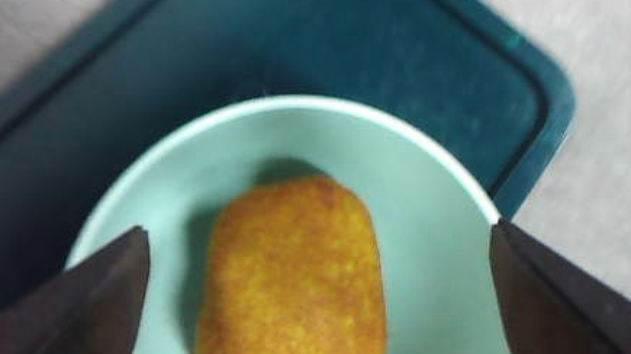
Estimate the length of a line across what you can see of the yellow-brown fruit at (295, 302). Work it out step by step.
True span ≈ 5.4 cm
Opposite edges: (202, 302), (385, 302)
Span in pixels = 385 - 202 = 183 px
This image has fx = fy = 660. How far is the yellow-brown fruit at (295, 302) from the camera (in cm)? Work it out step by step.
Depth = focal length · true span / span in pixels = 660 · 5.4 / 183 = 19.5 cm
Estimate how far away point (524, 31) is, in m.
0.28
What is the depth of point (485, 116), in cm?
25.8
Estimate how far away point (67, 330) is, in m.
0.09
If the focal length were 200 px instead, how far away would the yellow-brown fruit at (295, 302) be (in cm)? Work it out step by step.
Depth = focal length · true span / span in pixels = 200 · 5.4 / 183 = 5.9 cm
